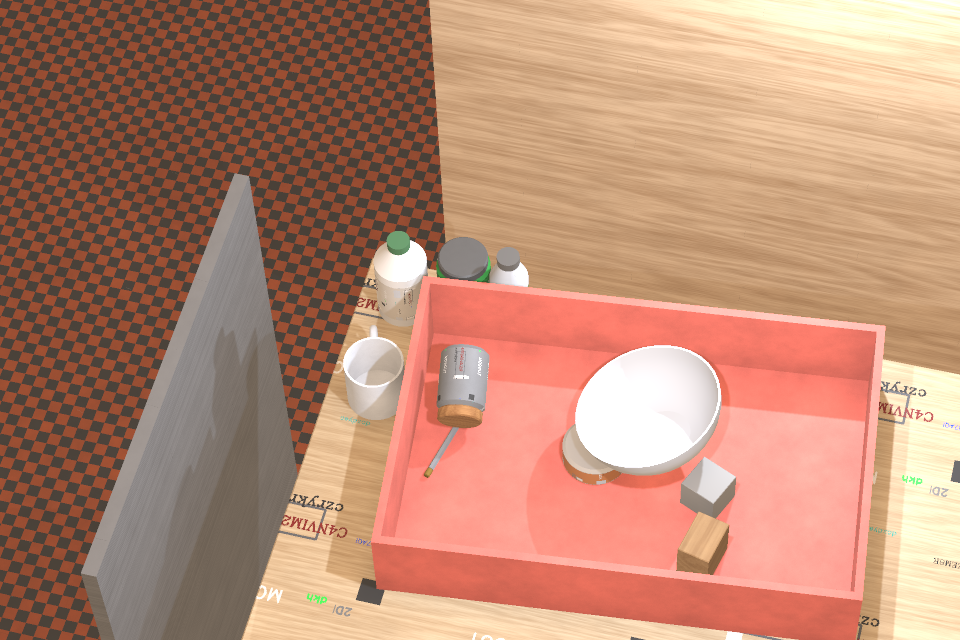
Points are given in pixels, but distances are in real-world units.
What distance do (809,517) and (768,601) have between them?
198 mm

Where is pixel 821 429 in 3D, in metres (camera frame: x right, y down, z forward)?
(0.444, 0.142, 3.615)

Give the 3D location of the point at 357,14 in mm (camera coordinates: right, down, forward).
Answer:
(-223, -557, 5077)

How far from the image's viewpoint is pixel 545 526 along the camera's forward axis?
11.637 ft

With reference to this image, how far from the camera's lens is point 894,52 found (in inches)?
146.11

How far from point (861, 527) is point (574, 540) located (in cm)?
37.2

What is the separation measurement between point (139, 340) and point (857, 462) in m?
1.540

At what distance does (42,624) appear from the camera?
4398 millimetres

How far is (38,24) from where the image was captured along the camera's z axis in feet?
16.686

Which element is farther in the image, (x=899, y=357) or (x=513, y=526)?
(x=899, y=357)

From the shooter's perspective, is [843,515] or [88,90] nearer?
[843,515]

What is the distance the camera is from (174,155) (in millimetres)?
4909

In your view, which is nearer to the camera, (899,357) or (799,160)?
(799,160)

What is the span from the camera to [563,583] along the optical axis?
3421 mm

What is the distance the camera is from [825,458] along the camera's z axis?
3.591 metres

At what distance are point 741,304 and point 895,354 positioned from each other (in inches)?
9.84

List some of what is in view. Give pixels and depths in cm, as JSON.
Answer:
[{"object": "block", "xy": [703, 545], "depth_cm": 345.4}, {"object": "bottle", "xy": [399, 278], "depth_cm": 363.8}]

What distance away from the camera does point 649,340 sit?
365.3 centimetres
